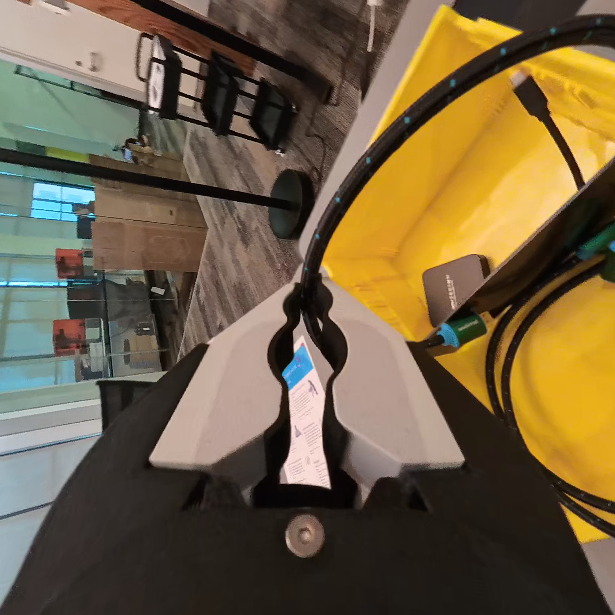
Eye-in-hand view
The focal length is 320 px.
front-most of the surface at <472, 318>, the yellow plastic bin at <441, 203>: the surface at <472, 318>
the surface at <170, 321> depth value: 474.5 cm
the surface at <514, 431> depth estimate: 23.5 cm
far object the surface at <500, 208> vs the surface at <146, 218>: the surface at <146, 218>
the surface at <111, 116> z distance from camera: 394.8 cm
